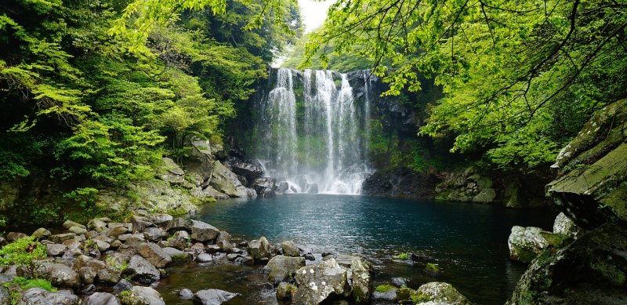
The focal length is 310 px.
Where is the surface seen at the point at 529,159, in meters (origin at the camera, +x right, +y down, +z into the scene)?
(8.55, 0.28, 12.09)

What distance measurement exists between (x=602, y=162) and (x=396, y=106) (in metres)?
30.3

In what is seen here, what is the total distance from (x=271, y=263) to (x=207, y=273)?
171 centimetres

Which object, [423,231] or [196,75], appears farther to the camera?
[196,75]

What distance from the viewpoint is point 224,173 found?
26.6m

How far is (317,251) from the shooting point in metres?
10.4

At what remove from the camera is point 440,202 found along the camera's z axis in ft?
82.2

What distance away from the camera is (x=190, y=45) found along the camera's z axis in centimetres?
2447

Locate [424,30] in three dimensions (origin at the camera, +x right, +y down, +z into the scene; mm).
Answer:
(1399, -1543, 3855)

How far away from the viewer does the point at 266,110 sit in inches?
1391

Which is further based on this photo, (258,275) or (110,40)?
(110,40)

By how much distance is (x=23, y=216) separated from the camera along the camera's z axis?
10.7 meters

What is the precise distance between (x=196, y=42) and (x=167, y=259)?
73.3 feet

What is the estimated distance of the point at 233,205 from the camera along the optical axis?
817 inches

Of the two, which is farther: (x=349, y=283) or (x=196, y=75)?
(x=196, y=75)

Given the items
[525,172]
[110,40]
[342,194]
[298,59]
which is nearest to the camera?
[110,40]

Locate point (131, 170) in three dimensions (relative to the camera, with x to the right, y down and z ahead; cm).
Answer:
(-811, 80, 1359)

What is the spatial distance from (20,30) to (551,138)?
18345 millimetres

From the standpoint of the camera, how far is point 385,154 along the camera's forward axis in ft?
118

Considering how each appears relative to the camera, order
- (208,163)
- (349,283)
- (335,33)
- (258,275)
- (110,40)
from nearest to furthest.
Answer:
(335,33) < (349,283) < (258,275) < (110,40) < (208,163)

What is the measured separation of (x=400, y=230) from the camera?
13.9 m

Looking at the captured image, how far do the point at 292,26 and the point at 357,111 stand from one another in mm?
13197

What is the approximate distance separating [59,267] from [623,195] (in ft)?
33.2
